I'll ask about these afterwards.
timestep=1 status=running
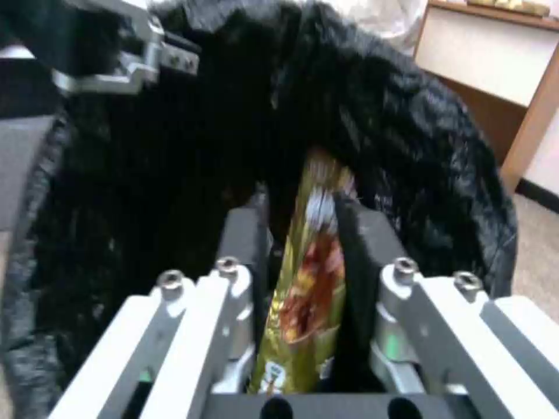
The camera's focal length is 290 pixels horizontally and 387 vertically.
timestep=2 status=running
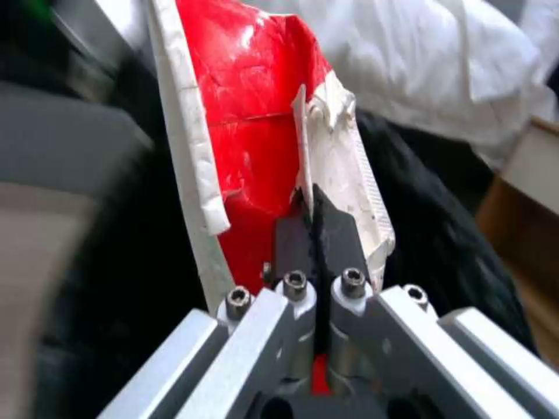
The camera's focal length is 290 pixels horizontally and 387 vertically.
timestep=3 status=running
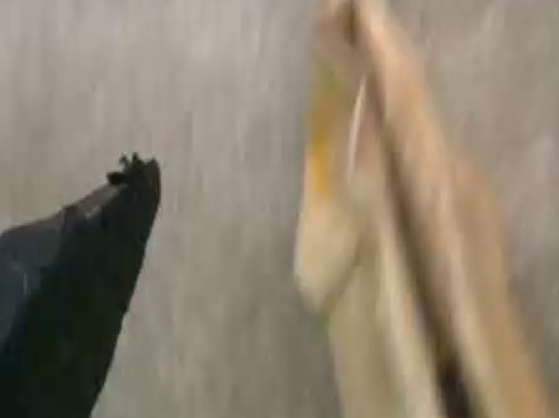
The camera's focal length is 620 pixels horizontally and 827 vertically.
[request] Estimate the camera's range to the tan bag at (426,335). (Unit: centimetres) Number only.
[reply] 17.4
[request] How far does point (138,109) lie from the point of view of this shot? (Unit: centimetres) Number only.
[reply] 26.0
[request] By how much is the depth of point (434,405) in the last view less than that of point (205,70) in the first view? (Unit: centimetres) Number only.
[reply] 4.5
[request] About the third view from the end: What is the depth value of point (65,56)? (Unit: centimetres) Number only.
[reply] 13.7
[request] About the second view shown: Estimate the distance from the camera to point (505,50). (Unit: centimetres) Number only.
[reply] 68.9
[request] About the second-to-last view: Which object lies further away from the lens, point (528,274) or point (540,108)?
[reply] point (528,274)
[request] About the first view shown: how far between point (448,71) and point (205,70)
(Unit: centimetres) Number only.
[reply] 100.7
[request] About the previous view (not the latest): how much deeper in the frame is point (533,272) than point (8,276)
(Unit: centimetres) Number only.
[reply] 58.8
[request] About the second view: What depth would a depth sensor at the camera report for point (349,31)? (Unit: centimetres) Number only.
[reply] 60.3
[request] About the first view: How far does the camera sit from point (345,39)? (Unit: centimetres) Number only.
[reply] 20.0
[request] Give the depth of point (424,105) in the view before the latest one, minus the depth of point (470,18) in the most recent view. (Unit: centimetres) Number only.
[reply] 53.5
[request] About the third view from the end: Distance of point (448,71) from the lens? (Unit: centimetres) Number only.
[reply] 95.0
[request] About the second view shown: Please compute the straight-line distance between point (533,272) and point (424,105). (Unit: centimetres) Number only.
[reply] 69.1
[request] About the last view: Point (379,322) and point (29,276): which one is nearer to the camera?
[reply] point (29,276)
